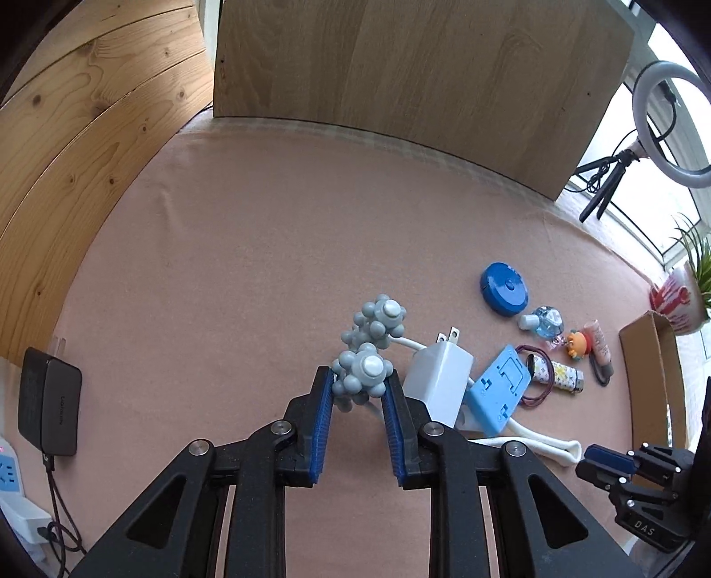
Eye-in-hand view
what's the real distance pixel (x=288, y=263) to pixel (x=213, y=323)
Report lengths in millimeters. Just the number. 68
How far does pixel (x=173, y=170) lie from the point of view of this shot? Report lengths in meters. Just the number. 0.209
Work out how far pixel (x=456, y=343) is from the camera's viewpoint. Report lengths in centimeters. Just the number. 18.9
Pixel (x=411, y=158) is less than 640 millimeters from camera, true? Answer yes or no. Yes
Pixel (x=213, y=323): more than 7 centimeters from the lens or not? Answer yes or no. Yes
